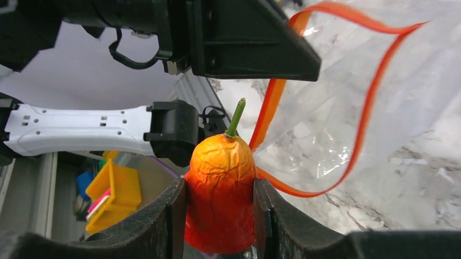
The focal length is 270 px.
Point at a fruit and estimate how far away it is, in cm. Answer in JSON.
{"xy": [221, 193], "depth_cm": 13.3}
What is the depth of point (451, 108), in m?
0.269
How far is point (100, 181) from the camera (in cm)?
67.8
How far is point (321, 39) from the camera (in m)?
0.409
